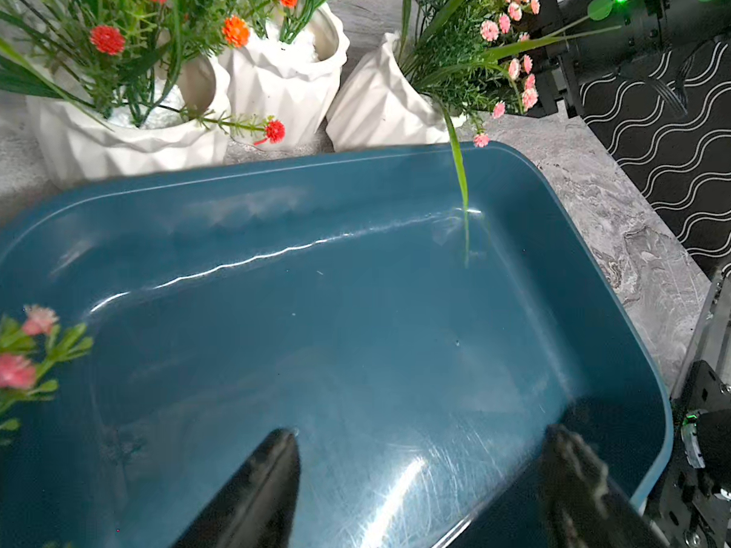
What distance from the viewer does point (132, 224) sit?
0.689ft

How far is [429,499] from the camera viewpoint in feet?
0.871

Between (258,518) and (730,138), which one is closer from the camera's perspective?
(258,518)

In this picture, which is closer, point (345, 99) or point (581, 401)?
point (345, 99)

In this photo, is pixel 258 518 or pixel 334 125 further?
pixel 334 125

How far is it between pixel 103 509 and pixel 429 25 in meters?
0.313

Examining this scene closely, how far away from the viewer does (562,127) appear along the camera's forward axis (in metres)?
0.524

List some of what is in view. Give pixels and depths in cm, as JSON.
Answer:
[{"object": "blurry pink sprig", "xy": [6, 359], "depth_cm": 10.4}, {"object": "teal storage box", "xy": [353, 320], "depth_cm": 29.0}]

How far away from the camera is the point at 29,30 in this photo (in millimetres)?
155

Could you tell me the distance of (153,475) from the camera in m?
0.221

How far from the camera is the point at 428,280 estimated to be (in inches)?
12.90

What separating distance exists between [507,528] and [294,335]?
175 mm

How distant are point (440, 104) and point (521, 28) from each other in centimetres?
8.6

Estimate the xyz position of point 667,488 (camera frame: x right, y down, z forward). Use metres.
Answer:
(0.256, 0.169, 0.330)

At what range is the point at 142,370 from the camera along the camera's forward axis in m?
0.234

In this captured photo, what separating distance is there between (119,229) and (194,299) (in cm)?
6.1

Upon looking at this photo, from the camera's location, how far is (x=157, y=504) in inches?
8.56

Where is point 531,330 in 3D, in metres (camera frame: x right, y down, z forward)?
(0.149, 0.046, 0.351)
